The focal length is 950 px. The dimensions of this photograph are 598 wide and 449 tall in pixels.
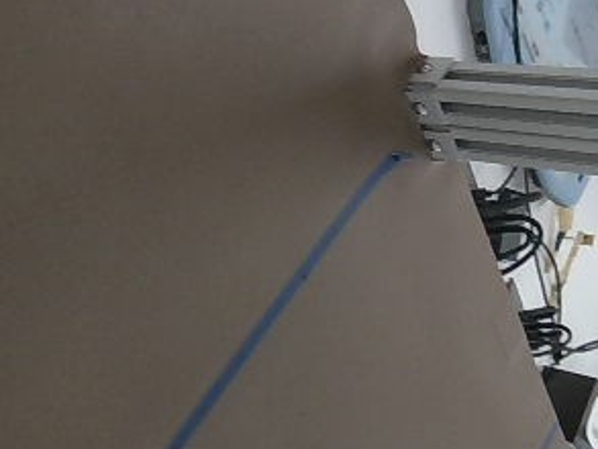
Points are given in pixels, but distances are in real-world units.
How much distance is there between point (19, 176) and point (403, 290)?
0.30 meters

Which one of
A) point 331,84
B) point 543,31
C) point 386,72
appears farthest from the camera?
point 543,31

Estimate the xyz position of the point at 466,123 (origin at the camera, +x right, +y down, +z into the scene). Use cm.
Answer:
(10.4, -6.3, 58.8)

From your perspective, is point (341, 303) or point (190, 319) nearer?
point (190, 319)

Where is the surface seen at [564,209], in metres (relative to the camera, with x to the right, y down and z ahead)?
(0.296, -0.018, 1.035)

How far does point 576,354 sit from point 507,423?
0.40 metres

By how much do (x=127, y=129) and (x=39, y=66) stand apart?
5.2 centimetres

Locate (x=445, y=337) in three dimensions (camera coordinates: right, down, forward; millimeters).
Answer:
(108, 84, 691)

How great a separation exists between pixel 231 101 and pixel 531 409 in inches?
18.40

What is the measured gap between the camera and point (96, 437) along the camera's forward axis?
46.1cm

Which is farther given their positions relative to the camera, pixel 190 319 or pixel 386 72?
pixel 386 72

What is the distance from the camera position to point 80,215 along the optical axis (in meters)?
0.44

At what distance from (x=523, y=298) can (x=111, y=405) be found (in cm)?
63.3

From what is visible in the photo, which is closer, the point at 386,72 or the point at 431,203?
the point at 386,72

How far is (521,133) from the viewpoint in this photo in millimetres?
568

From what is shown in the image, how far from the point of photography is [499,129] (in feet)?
1.89

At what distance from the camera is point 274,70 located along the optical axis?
0.51m

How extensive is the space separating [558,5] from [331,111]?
44.7cm

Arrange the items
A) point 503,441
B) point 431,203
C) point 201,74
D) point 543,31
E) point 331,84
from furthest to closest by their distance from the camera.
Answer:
1. point 543,31
2. point 503,441
3. point 431,203
4. point 331,84
5. point 201,74

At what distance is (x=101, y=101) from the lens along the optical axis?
0.44 m

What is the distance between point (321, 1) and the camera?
53.4 centimetres

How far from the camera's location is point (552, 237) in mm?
1033

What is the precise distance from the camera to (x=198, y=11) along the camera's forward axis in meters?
0.47
